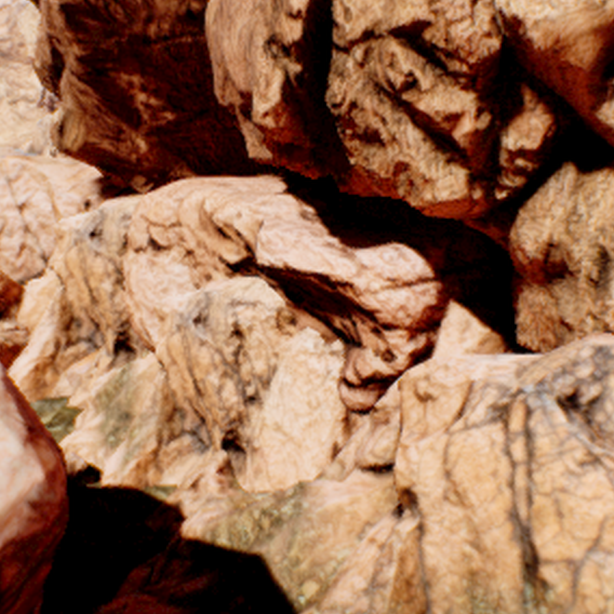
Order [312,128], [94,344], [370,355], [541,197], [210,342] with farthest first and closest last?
[94,344]
[210,342]
[370,355]
[312,128]
[541,197]

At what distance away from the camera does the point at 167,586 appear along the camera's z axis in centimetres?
1644

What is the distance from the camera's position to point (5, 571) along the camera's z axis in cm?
846

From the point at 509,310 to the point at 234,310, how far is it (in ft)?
29.7

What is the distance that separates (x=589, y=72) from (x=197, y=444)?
62.2ft

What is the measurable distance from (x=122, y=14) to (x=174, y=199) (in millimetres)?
7520

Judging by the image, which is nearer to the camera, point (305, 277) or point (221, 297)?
point (305, 277)

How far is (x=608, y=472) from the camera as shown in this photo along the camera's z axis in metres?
12.2

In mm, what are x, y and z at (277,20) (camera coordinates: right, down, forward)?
(-813, -7495, 17526)

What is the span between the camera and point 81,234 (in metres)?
33.6

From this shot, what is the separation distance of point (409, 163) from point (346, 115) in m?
2.36

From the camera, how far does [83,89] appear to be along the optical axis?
29.8 m

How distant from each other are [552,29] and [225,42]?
11.0 meters

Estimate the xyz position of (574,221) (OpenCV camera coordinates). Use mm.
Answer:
(5608, -1885, 15233)

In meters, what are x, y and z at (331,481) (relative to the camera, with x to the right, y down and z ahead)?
(0.52, 4.19, 17.39)

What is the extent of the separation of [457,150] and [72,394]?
973 inches

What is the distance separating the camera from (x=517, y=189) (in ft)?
52.1

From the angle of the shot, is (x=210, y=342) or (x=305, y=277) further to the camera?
(x=210, y=342)

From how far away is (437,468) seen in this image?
47.5ft

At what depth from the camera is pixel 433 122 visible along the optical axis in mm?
15112

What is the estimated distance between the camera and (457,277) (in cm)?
2123

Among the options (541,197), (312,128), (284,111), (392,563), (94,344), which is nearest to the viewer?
(392,563)

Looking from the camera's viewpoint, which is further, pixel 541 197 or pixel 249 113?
pixel 249 113
